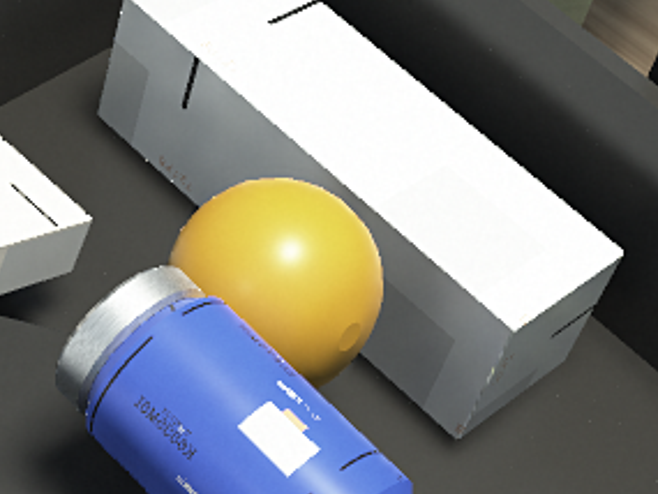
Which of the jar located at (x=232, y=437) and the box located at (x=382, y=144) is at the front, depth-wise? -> Comparing the jar located at (x=232, y=437) and the box located at (x=382, y=144), the smaller distance from the camera belongs to the jar.
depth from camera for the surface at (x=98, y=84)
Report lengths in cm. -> Seen from the camera, the surface at (x=98, y=84) lies at a depth of 80.8 centimetres.
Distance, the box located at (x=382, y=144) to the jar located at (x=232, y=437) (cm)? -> From the box located at (x=382, y=144) to the jar located at (x=232, y=437) it is 20.5 centimetres.
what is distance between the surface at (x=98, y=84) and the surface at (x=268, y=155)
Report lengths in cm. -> In the real scene, the surface at (x=98, y=84) and the surface at (x=268, y=155) are separated by 12.4 centimetres, point to point.
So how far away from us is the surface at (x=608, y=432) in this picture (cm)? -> Relative to the camera, the surface at (x=608, y=432) sits at a depth of 73.8 centimetres.
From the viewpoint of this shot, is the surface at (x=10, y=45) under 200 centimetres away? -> Yes.
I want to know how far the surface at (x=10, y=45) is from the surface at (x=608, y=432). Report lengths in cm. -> The surface at (x=10, y=45) and the surface at (x=608, y=432) are 29.6 centimetres apart.
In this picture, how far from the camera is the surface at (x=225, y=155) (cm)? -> Relative to the camera, the surface at (x=225, y=155) sits at a depth of 73.8 centimetres.
